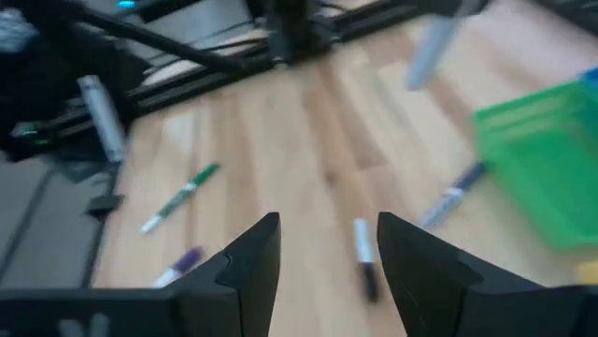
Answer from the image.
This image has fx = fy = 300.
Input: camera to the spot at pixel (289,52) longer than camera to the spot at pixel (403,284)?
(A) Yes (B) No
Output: (A) Yes
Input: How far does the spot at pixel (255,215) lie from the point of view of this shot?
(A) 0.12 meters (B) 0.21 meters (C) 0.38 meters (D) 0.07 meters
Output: (C) 0.38 meters
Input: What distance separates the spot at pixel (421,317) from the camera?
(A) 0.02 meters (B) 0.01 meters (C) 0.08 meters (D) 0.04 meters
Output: (C) 0.08 meters
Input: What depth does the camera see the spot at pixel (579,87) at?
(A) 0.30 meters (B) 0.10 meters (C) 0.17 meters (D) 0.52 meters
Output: (A) 0.30 meters
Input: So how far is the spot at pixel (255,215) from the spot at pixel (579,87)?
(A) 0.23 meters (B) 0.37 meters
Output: (B) 0.37 meters
